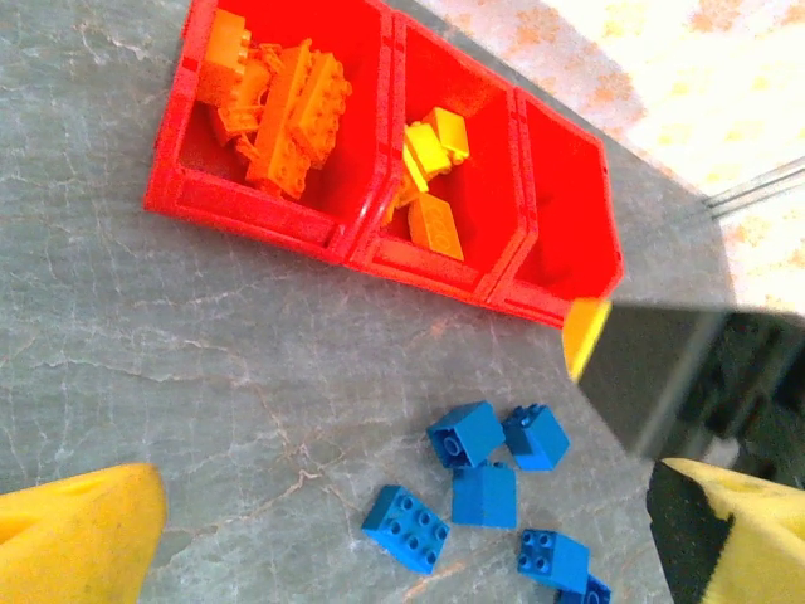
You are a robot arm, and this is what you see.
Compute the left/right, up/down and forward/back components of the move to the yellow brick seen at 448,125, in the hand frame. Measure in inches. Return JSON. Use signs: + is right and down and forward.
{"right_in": 1.4, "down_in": -1.0, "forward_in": 14.5}
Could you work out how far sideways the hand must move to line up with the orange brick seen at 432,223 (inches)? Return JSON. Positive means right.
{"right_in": 0.8}
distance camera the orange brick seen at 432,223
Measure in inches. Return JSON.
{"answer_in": 15.0}
